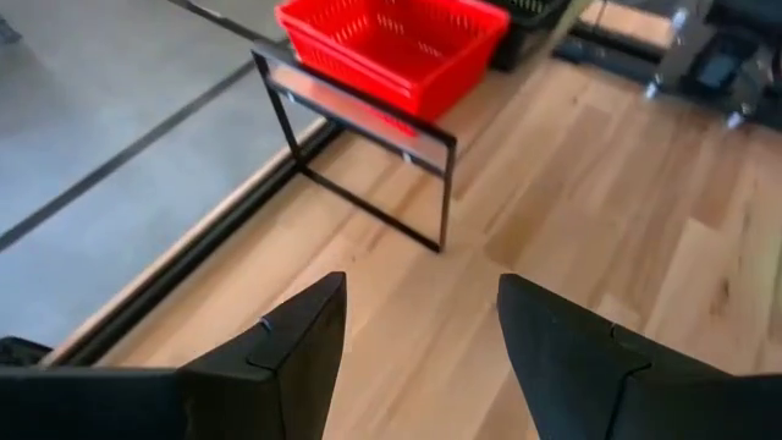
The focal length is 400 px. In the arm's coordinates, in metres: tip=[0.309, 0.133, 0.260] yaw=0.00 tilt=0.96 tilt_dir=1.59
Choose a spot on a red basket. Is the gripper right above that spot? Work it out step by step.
Red basket: pixel (391, 43)
Where the gripper would land: (416, 432)
Error right in the image ≈ -0.015 m
Error up in the image ≈ 0.327 m
Image right, in the arm's axes = (cos(yaw), sin(yaw)) = (cos(0.00), sin(0.00)) = (1.000, 0.000)
Image up, in the arm's axes = (-sin(yaw), cos(yaw)) = (0.000, 1.000)
Move = error right × image right + error up × image up = -0.015 × (1.000, 0.000) + 0.327 × (0.000, 1.000) = (-0.015, 0.327) m
Goal = tip + move = (0.309, 0.133) + (-0.015, 0.327) = (0.294, 0.460) m
Length of the move = √((-0.015)² + 0.327²) = 0.327 m
Lined up (within 0.02 m)? 0.327 ≥ 0.02, so no
